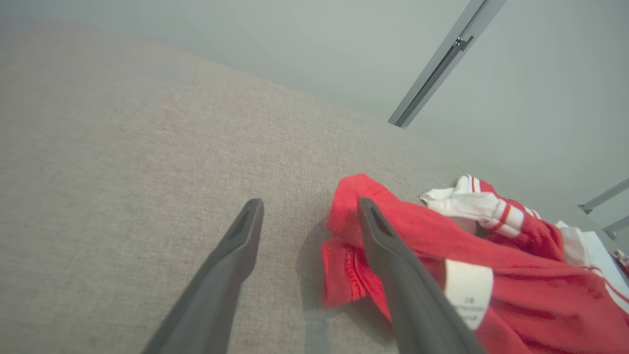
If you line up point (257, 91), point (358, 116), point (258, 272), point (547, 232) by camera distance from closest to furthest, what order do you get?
point (258, 272), point (547, 232), point (257, 91), point (358, 116)

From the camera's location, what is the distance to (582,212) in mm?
529

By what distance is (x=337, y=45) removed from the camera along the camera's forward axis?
53.5cm

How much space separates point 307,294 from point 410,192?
15.8cm

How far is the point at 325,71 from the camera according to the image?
0.574m

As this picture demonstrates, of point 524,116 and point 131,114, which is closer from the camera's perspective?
point 131,114

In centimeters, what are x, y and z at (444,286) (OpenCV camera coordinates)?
(5.8, 4.4, 10.7)

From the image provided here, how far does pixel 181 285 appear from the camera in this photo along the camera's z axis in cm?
11.9

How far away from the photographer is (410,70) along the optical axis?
58.5 cm

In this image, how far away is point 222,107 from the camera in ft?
0.742

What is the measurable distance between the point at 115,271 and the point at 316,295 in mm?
105

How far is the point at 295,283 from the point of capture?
142mm

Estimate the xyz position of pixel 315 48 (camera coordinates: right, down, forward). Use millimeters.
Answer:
(1, -313, 537)

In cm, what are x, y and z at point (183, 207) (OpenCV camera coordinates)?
(-8.0, 1.2, 14.6)

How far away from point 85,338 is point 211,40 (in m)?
0.580

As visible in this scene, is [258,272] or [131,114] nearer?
[258,272]

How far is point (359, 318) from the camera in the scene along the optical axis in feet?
0.472

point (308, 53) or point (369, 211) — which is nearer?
point (369, 211)

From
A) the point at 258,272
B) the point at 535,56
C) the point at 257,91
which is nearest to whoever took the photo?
the point at 258,272

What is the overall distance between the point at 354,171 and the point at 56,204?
211 mm

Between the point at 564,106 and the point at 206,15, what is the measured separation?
3.187ft

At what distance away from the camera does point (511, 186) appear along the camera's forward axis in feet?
1.330

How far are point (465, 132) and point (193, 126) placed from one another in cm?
77.7
